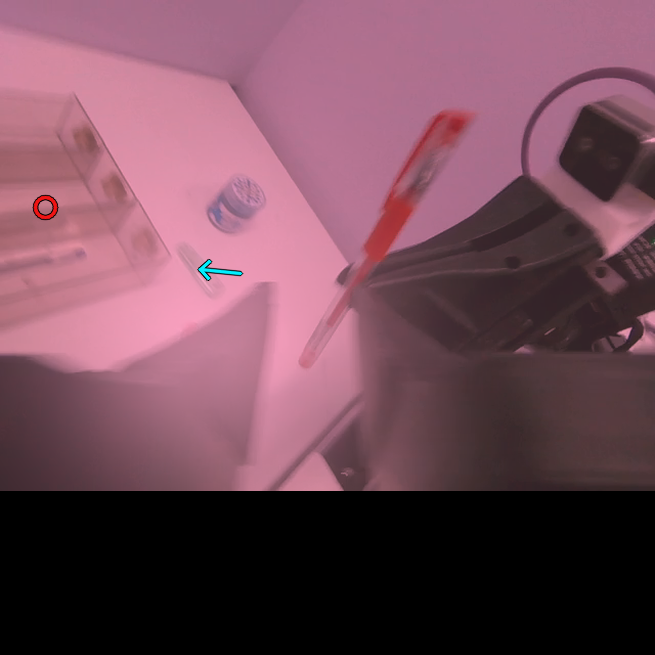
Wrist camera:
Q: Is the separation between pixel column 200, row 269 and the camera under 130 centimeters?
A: Yes
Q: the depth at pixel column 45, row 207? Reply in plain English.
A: From where the picture was taken, pixel column 45, row 207 is about 44.5 centimeters away.
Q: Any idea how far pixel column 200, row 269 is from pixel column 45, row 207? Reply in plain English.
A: The Euclidean distance from pixel column 200, row 269 to pixel column 45, row 207 measures 18.7 centimeters.
